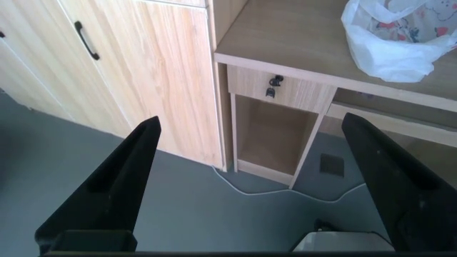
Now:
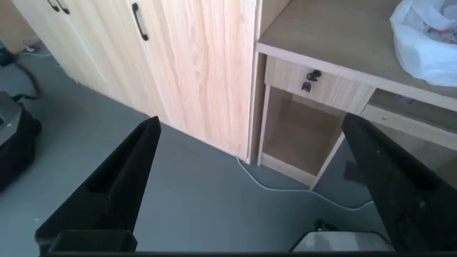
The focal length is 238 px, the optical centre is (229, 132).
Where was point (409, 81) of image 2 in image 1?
[366, 78]
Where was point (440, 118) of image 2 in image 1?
[399, 110]
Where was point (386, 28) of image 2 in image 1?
[339, 26]
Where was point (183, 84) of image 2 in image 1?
[145, 101]
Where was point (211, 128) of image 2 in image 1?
[182, 141]
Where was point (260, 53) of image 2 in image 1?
[219, 63]
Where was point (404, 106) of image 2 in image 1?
[365, 101]
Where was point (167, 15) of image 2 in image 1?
[115, 31]
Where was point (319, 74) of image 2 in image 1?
[281, 79]
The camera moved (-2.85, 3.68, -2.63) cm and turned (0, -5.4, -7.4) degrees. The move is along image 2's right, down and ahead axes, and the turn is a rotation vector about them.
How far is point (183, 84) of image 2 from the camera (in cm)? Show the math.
Same point in image 1: (145, 101)
Lens distortion: small
Without the rotation = (145, 101) rotated by (0, 5.4, 7.4) degrees = (174, 93)
Shift in x = 174 - 183 = -9 px, too small to triangulate
Estimated depth: about 91.4 cm
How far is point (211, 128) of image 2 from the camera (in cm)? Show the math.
Same point in image 1: (182, 141)
Lens distortion: small
Without the rotation = (182, 141) rotated by (0, 5.4, 7.4) degrees = (204, 136)
Shift in y = 136 - 128 = 8 px, too small to triangulate
Estimated depth: about 104.3 cm
